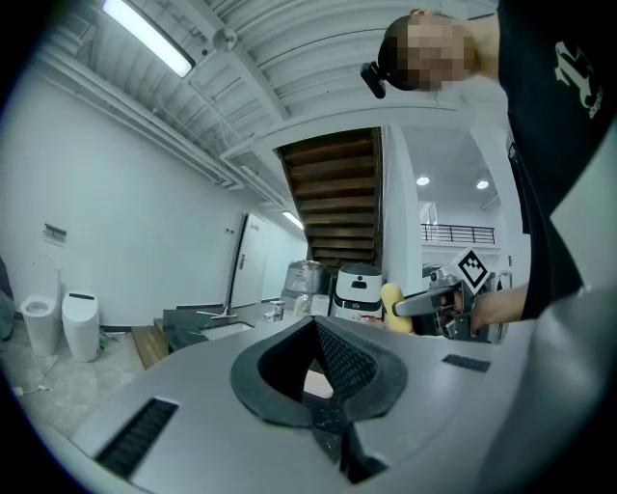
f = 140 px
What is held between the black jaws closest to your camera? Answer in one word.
Nothing

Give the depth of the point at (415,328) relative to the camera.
0.20 meters.

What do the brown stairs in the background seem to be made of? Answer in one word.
Wood

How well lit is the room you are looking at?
The room is brightly lit, with dark corners only around the edge of the fisheye view.

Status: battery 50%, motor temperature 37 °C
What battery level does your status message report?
50%

